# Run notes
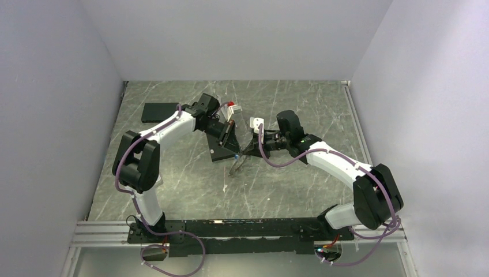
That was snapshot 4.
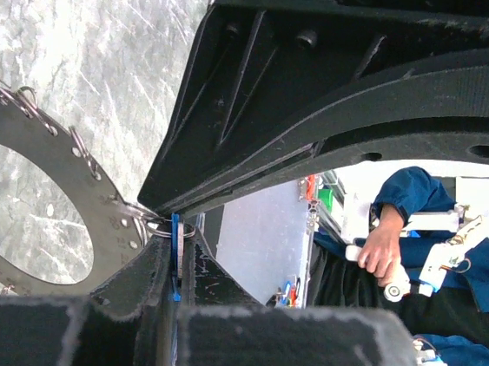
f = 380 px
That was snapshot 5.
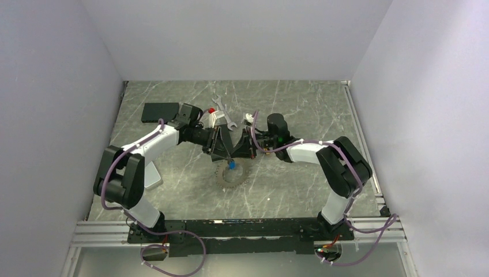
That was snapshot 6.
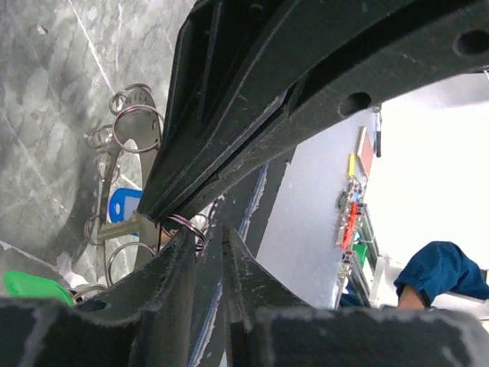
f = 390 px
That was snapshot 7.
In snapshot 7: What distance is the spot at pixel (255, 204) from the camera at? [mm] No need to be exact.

464

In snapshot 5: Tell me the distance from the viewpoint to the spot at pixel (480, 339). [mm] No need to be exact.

972

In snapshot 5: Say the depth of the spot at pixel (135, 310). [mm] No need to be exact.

67

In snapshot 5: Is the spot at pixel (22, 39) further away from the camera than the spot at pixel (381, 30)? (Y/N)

Y

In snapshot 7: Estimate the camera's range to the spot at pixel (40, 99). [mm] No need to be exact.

224

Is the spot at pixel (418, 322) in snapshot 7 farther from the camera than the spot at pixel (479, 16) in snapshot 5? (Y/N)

N

